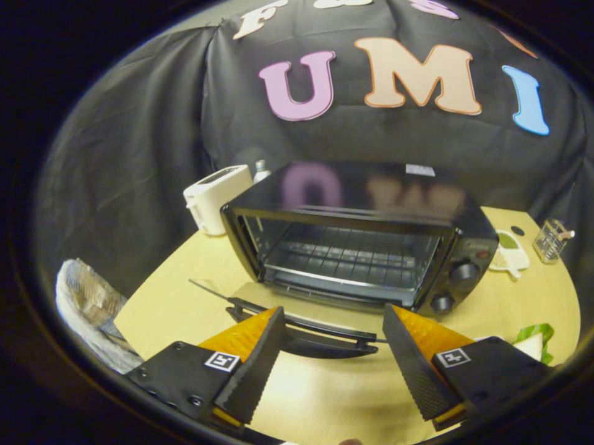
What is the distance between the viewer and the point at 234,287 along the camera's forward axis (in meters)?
0.40

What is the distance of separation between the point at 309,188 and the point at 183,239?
0.77 meters

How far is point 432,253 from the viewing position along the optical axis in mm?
181

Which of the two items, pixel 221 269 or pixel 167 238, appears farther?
pixel 167 238

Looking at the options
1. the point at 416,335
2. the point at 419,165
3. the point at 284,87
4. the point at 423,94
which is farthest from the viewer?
the point at 284,87

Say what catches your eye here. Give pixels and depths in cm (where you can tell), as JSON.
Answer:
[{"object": "wire rack", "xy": [346, 259]}, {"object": "small bottle", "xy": [260, 170], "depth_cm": 51.0}, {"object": "white toaster", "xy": [215, 198], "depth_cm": 52.2}, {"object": "black toaster oven", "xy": [364, 228], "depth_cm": 18.4}, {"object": "yellow table", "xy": [185, 283], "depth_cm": 44.5}, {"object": "leaf-patterned dish", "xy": [510, 251], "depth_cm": 26.2}]

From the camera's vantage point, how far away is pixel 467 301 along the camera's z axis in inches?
9.08

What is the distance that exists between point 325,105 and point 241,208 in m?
0.54

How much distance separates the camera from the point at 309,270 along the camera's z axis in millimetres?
328

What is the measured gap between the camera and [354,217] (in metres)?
0.18

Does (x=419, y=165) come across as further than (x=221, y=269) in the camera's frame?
No

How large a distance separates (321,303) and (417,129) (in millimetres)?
592

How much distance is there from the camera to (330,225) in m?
0.20

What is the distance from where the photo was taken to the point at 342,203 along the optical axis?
0.21 metres

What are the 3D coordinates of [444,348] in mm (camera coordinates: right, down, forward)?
(67, 71, 59)

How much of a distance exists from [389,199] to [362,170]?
117 mm

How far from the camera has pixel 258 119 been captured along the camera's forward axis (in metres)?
0.68

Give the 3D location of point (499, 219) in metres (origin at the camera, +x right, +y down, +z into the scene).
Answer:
(0.592, -0.022, 0.377)
